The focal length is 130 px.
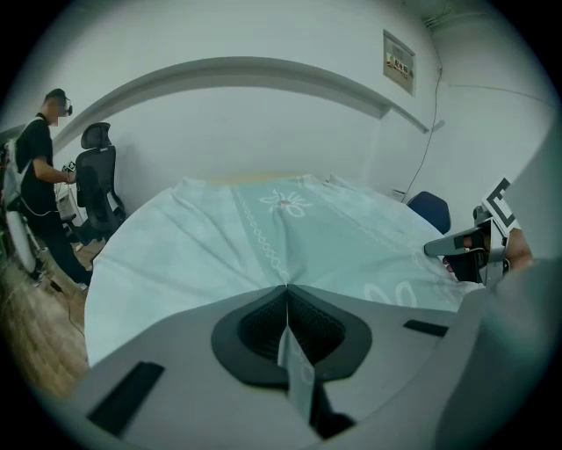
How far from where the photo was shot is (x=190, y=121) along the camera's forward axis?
0.70m

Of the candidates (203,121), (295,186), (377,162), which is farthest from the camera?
(377,162)

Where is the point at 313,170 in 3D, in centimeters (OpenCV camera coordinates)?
(27.0, -44.1, 106.1)

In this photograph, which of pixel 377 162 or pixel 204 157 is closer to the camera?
pixel 204 157

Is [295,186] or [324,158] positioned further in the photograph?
[324,158]

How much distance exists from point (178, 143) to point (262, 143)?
653 millimetres

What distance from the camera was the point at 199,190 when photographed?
383 mm

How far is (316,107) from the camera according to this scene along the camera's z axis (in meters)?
0.78

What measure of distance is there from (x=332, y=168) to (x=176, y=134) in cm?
128.3

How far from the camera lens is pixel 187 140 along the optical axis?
0.77m

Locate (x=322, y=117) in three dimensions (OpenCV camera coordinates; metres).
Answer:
(0.310, -0.807, 0.829)

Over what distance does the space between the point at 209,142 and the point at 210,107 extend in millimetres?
256

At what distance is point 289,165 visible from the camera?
100.9 cm

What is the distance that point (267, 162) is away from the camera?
970 millimetres

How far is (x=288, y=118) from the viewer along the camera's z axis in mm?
812

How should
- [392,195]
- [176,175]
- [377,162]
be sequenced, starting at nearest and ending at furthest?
[176,175] → [377,162] → [392,195]

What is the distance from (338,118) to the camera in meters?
0.84

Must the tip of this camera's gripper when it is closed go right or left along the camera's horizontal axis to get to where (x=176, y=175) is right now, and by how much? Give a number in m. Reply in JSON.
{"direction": "left", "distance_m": 0.870}

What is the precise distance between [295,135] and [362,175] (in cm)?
75.2

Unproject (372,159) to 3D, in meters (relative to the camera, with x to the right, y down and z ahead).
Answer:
(0.864, -0.607, 1.049)

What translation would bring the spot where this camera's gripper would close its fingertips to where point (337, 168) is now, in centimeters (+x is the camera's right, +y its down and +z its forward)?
(48.4, -53.9, 96.4)

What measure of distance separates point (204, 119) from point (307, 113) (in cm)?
75.0

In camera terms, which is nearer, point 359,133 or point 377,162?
point 359,133

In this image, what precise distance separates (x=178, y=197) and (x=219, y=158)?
28.34 inches

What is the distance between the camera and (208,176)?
0.95 meters

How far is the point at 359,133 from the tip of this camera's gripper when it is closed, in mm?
1333
